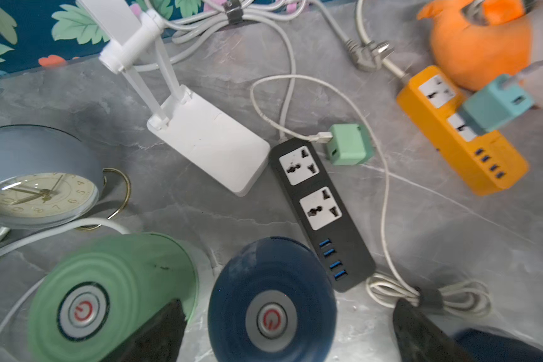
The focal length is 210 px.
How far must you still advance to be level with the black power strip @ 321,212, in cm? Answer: Roughly 12.4 cm
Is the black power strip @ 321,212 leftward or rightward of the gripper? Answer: Right
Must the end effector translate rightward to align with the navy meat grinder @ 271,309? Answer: No
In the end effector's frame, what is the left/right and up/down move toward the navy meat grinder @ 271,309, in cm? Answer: 1.2 cm to the left, 2.3 cm down
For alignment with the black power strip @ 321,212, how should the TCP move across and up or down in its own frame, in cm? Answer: 3.1 cm to the right, 3.1 cm down
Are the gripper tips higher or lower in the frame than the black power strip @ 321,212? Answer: Lower
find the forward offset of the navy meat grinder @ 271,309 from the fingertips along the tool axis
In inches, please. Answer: Roughly 0.6 in
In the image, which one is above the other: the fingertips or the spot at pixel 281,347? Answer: The fingertips
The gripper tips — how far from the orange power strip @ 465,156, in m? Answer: Roughly 0.266 m
